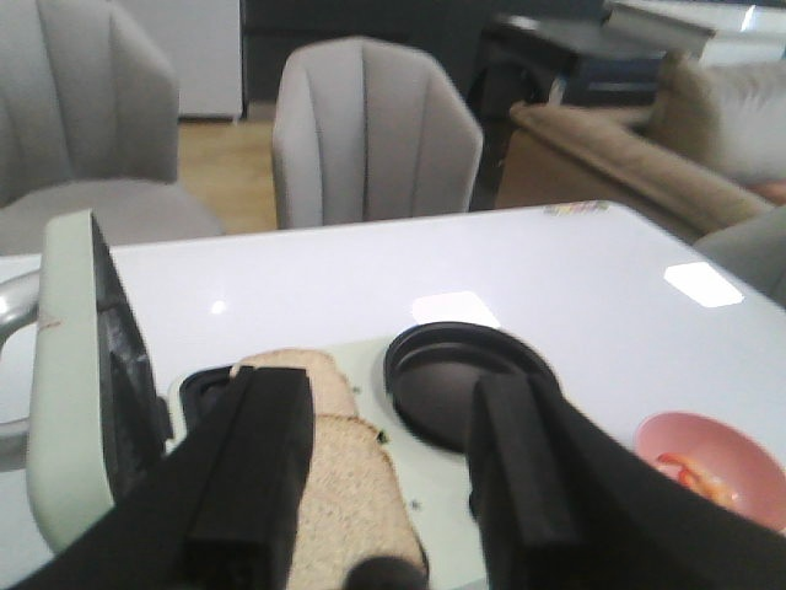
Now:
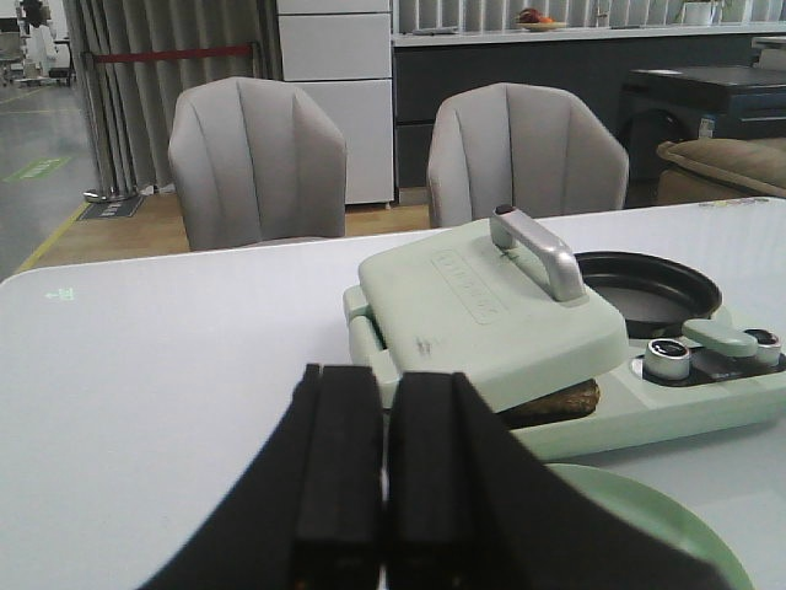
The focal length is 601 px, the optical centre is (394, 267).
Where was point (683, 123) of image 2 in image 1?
[536, 81]
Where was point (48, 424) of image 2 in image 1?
out of view
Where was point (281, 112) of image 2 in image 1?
[95, 37]
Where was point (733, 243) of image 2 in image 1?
[572, 271]
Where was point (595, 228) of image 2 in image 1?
[444, 242]
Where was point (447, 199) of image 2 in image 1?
[294, 171]
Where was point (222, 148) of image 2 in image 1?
[17, 74]
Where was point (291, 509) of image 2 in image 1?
on the gripper
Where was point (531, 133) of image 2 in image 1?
[387, 99]
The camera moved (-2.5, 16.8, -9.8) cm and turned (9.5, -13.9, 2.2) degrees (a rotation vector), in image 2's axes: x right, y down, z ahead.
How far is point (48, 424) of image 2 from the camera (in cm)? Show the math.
In image 1: out of view, so can't triangulate
Depth ≈ 54.1 cm
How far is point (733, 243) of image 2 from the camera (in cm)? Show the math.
In image 1: (572, 271)
Lens distortion: small
With the camera's turn undone = (572, 271) rotated by (-9.5, 13.9, -2.2) degrees = (753, 368)
Shift in y = 368 - 243 = 125 px
Pixels from centre = 368 - 267 = 101 px
Depth = (focal length · move down - pixels from centre · move ahead) / shift = (601 · 16.8 - 101 · (-9.8)) / 125 = (10096.8 - (-989.8)) / 125 = 11086.6 / 125 = 88.7 cm
